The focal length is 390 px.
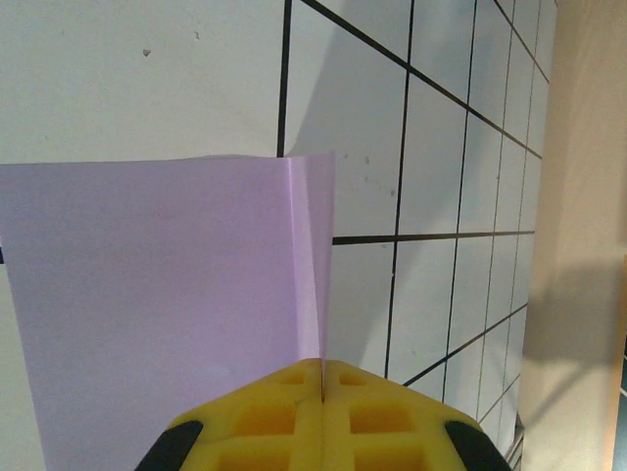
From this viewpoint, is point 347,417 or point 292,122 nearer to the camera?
point 347,417

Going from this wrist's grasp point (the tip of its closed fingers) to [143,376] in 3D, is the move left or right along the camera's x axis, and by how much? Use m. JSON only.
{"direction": "left", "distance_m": 0.053}

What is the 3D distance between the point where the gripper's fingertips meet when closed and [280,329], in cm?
7.1

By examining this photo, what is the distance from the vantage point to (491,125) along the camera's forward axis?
0.350 metres

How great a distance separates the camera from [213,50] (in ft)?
0.416

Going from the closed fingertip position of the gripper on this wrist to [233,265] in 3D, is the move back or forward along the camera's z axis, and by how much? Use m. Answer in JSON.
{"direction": "forward", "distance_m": 0.048}

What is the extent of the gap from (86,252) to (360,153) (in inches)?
5.26

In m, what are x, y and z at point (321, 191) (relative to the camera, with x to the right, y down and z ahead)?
(0.005, -0.021, 0.175)

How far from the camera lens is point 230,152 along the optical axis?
5.36 inches

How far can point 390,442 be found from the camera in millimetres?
59

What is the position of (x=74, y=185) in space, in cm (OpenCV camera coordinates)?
(-6.2, -1.3, 10.0)

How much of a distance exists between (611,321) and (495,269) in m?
0.274

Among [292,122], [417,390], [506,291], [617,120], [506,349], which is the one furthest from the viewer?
[617,120]

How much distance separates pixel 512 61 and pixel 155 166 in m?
0.394

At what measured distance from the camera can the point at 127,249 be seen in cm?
11.2

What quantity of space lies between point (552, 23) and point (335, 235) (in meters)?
0.510

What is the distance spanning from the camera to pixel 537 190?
0.521 metres

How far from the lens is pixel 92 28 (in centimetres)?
10.0

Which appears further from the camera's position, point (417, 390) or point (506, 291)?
point (506, 291)

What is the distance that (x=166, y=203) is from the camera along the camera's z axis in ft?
0.392

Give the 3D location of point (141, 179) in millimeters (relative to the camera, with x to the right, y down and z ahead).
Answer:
(-50, -17, 113)

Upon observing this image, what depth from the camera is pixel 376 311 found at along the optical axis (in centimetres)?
22.3

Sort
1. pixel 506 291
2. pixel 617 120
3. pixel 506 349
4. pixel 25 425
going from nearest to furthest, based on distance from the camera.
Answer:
pixel 25 425
pixel 506 291
pixel 506 349
pixel 617 120

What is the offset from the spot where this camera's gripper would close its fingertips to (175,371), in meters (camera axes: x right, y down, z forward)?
(-0.046, 0.010, 0.034)

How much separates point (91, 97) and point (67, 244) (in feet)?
0.128

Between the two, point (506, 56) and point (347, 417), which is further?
point (506, 56)

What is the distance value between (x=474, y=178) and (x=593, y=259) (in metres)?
0.348
